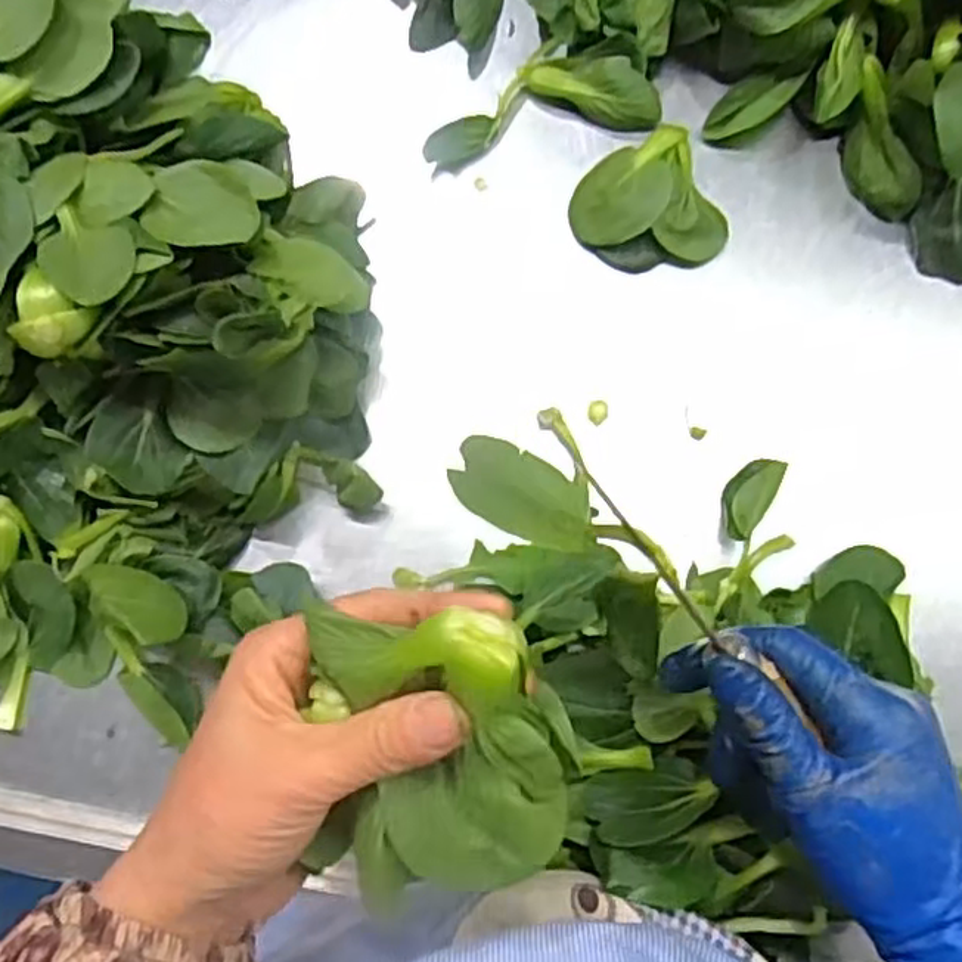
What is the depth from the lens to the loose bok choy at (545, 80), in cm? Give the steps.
Edge pixels: (423, 148), (660, 99)
Actual size across the view ≈ 12.4 cm
Apparent size = √((660 − 423)² + (148 − 99)²) = 242 px
Focal length ≈ 920 px
Distance = focal length × actual size / apparent size = 920 × 12.4 / 242 = 47.1 cm
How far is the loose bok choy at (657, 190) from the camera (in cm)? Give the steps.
Edge pixels: (576, 241), (697, 187)
Actual size across the view ≈ 6.6 cm
Apparent size = √((697 − 576)² + (241 − 187)²) = 133 px
Distance = focal length × actual size / apparent size = 920 × 6.6 / 133 = 45.7 cm
